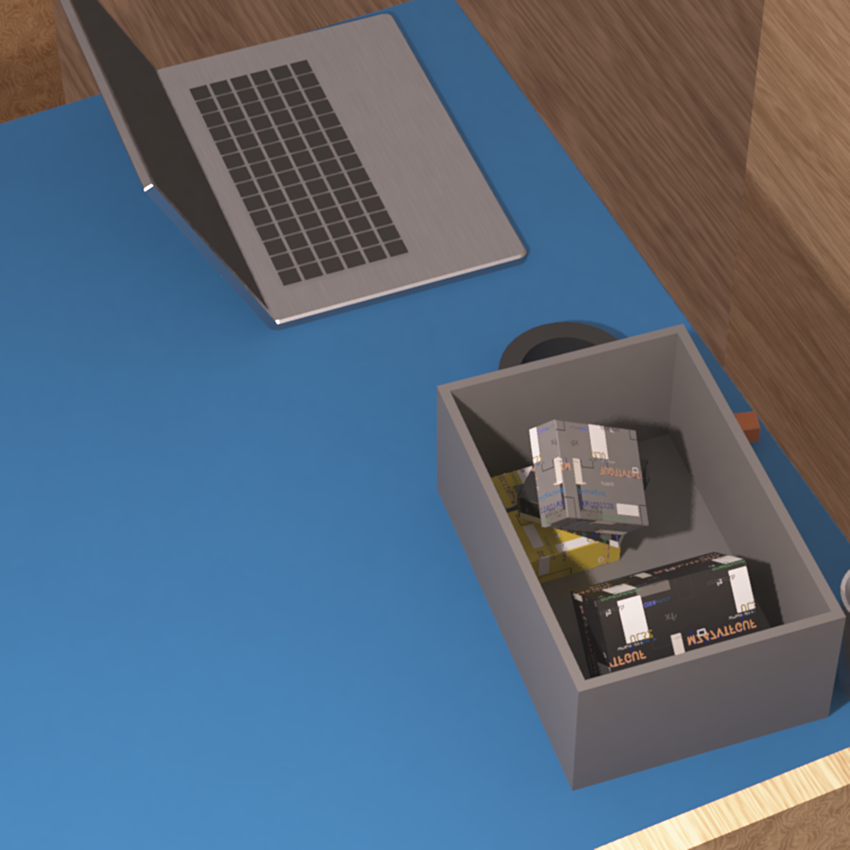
**Question:** Does the gap between the lens and the laptop at (x=304, y=165) exceed 4.1 ft?
**Answer:** yes

**Question:** Depth reading at the block at (x=749, y=425)? Roughly is fine. Tell me briefly.
**Answer:** I'd say 7 ft.

**Question:** Give the depth of the surface at (x=588, y=591) relative to the camera. Roughly is fine. Tell me briefly.
**Answer:** About 7 ft from the camera.

